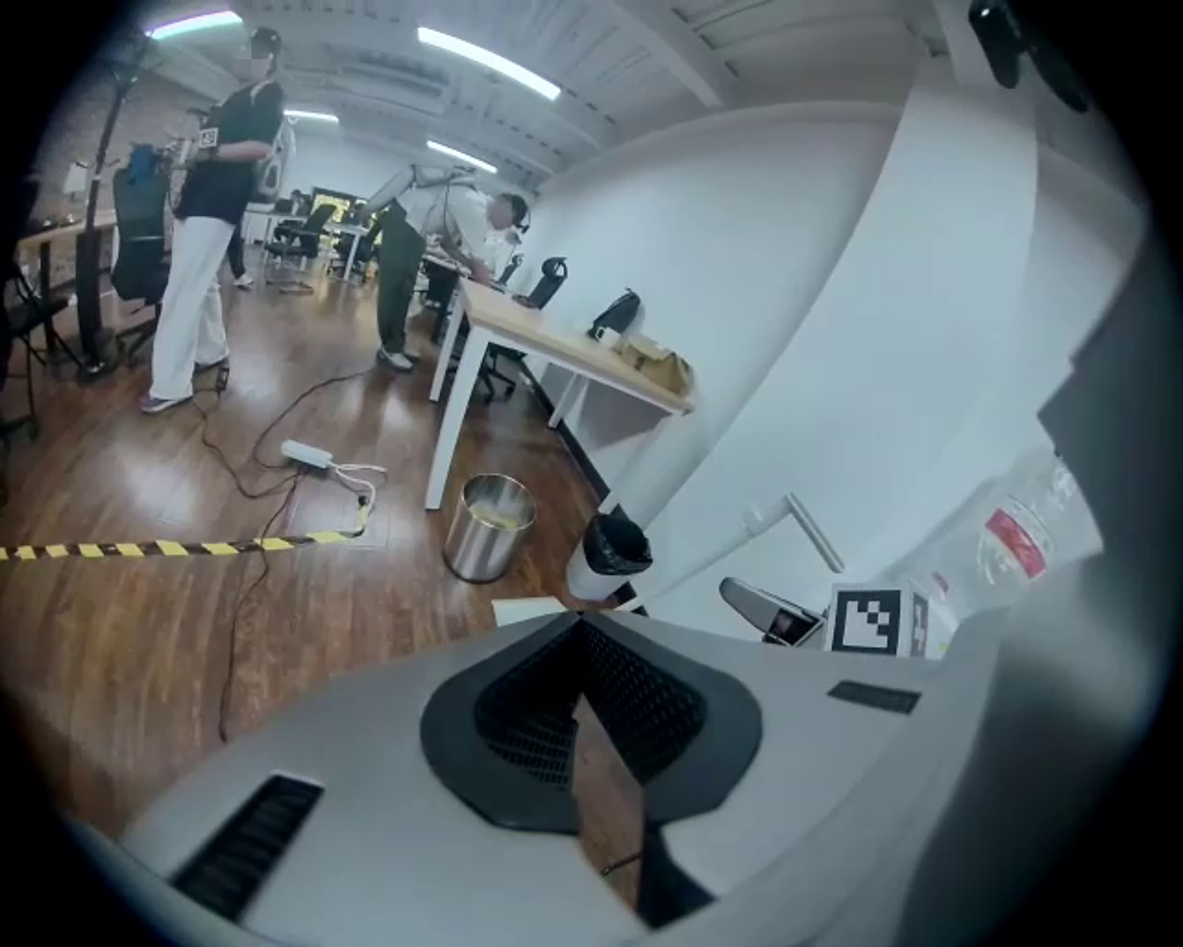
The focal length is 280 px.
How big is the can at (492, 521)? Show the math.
Actual size: about 38.6 cm
Edges: (473, 584), (506, 476)
Size in the image = sqrt((506 - 473)^2 + (584 - 476)^2) = 113 px
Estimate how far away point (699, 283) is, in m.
1.24
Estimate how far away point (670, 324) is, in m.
1.39
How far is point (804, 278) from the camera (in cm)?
81.5
